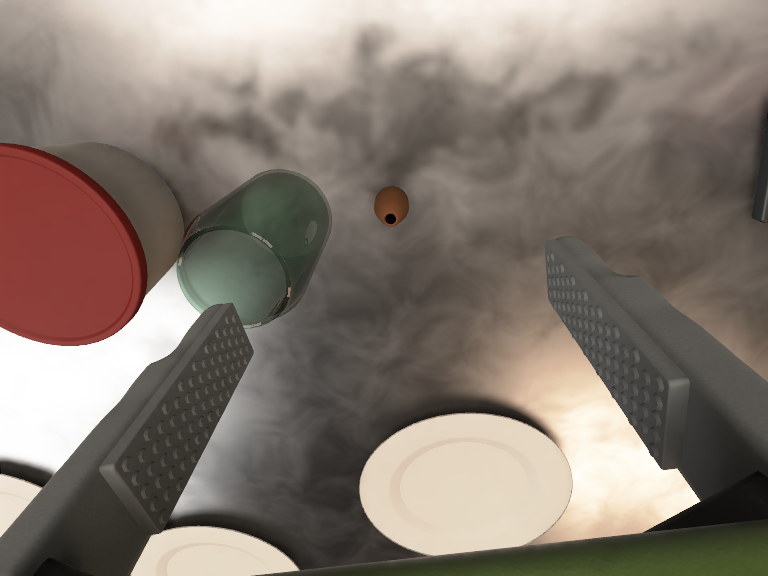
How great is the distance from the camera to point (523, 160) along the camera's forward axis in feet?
1.104

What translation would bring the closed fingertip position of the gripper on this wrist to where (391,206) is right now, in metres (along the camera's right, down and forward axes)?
(0.004, -0.065, 0.171)

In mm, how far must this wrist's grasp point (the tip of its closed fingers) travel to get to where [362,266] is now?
237

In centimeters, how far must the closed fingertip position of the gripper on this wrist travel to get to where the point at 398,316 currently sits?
25.8

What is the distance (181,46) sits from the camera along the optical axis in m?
0.309

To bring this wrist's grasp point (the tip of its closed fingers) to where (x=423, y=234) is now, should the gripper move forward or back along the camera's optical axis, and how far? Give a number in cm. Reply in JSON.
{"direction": "forward", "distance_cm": 22.0}

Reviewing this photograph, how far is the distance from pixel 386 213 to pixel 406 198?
3.5 centimetres

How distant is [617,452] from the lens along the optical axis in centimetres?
47.0

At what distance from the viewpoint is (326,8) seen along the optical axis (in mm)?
296

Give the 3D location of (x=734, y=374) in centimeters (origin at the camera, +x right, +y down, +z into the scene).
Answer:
(5.7, 1.4, 7.0)

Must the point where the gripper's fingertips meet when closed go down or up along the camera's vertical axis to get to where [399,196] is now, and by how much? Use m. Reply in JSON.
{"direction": "up", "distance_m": 0.075}

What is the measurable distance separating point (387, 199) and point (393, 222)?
0.021 meters

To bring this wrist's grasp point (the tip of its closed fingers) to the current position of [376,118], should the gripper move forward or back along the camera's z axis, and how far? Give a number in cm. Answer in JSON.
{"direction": "forward", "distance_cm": 18.0}

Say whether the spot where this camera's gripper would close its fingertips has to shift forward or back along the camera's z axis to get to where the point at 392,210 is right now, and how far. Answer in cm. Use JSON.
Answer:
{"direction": "forward", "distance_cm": 16.7}

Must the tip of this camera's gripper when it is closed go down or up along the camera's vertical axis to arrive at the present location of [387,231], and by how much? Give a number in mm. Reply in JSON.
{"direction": "up", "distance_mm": 53}

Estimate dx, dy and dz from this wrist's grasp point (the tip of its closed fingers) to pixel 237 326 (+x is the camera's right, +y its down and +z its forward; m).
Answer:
(-0.052, 0.009, 0.002)

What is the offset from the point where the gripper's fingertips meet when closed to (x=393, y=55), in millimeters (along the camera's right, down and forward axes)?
(5, -171, 161)

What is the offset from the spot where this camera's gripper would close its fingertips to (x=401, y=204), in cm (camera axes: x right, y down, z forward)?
(1.2, -6.8, 18.0)

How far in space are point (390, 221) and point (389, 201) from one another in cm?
2.9

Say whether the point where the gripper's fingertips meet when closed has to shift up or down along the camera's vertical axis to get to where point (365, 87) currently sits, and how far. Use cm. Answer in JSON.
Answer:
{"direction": "up", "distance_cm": 15.3}
